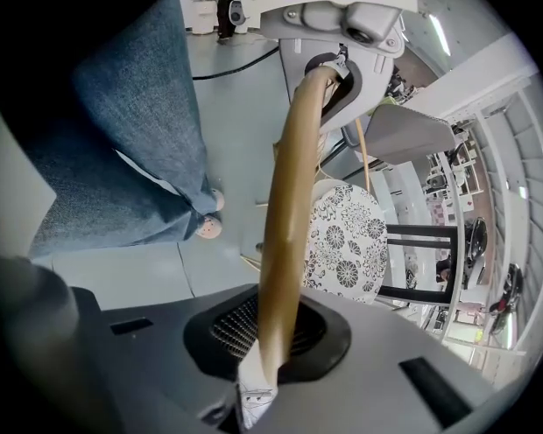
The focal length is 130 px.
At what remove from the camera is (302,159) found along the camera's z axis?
6.2cm

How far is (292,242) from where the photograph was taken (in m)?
0.062

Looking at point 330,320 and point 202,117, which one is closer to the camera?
point 330,320

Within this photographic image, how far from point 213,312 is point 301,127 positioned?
0.373 feet

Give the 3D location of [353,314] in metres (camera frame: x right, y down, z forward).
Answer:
(0.044, 0.053, 0.054)

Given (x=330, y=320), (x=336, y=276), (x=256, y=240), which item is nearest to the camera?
(x=330, y=320)

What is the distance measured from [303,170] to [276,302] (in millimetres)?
69

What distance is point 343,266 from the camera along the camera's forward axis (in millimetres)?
353

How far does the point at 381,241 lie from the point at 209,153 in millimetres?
1070

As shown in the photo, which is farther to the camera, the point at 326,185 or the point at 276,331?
the point at 326,185

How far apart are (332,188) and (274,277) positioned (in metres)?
0.376

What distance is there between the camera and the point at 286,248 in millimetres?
62

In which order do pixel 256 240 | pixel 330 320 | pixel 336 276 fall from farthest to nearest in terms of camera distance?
pixel 256 240
pixel 336 276
pixel 330 320

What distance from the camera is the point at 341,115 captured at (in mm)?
94

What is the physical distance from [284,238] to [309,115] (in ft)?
0.229

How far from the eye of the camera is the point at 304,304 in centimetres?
7.0

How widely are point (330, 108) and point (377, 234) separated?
0.468 meters

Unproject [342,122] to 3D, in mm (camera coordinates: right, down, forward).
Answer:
(68, -90, 101)

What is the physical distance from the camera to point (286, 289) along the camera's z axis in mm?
62

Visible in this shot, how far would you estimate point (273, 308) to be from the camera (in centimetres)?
6.2

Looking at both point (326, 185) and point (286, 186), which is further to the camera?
point (326, 185)

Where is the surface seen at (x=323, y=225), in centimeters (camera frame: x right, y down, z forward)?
(14.8, 2.4, 36.1)

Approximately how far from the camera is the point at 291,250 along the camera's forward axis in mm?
62
